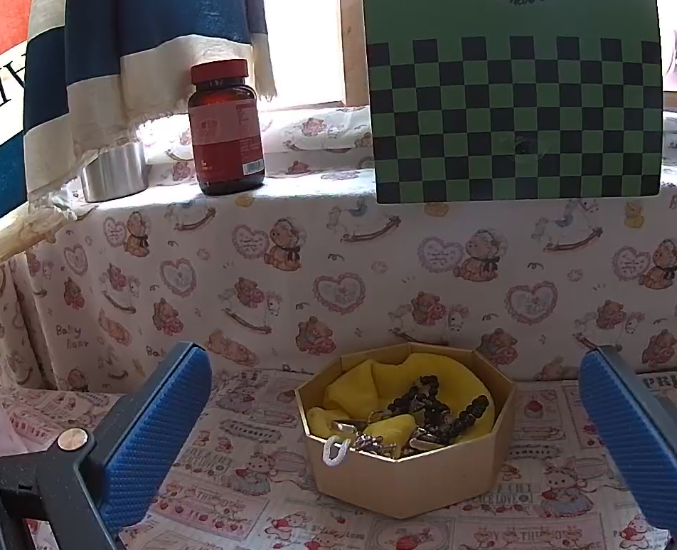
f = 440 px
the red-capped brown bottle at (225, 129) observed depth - 12.1 inches
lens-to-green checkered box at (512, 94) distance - 8.1 inches
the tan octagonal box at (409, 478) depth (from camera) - 7.4 inches
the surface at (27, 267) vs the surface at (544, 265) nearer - the surface at (544, 265)
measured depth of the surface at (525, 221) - 10.0 inches
